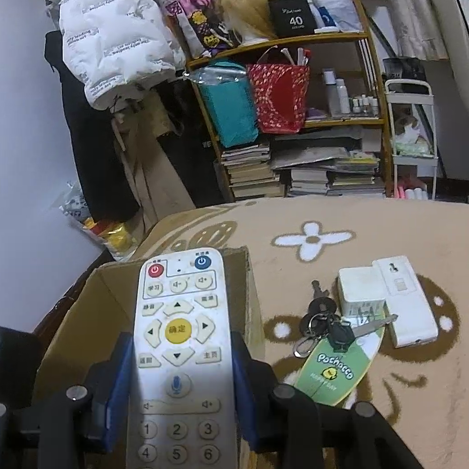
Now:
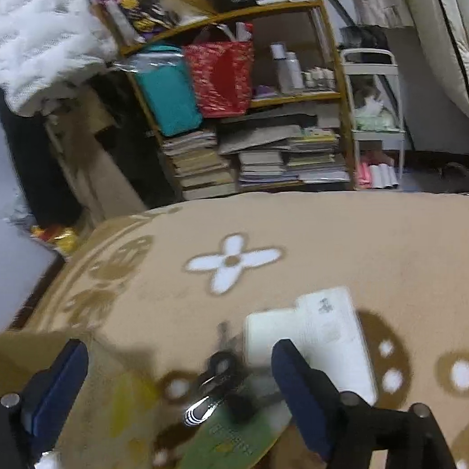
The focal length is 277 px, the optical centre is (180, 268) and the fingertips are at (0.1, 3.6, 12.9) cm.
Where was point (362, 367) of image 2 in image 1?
[425, 310]
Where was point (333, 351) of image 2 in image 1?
[403, 297]
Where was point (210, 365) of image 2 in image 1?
[310, 308]
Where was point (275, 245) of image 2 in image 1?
[346, 230]
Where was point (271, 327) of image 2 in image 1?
[357, 278]
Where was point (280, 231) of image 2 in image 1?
[348, 221]
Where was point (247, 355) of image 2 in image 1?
[342, 298]
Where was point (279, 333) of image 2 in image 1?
[364, 282]
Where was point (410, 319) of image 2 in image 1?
[453, 284]
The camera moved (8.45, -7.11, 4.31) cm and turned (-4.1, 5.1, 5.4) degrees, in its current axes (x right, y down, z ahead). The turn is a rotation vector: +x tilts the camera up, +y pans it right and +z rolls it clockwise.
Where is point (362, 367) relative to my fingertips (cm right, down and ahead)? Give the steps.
Same point in image 1: (425, 310)
Lens distortion: too large to triangulate
Estimated depth ≈ 16.5 cm
Right of the camera ≈ 13.6 cm
Down from the camera ≈ 7.4 cm
From the fingertips = (right, down, depth) - fingertips = (13.6, 7.4, 16.5) - (0.1, 3.6, 12.9) = (13.5, 3.8, 3.6) cm
Between the fingers? no
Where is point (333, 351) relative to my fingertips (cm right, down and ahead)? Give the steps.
Same point in image 1: (403, 297)
Lens distortion: too large to triangulate
Estimated depth ≈ 18.3 cm
Right of the camera ≈ 11.8 cm
Down from the camera ≈ 6.4 cm
From the fingertips = (right, down, depth) - fingertips = (11.8, 6.4, 18.3) - (0.1, 3.6, 12.9) = (11.7, 2.8, 5.4) cm
Between the fingers? no
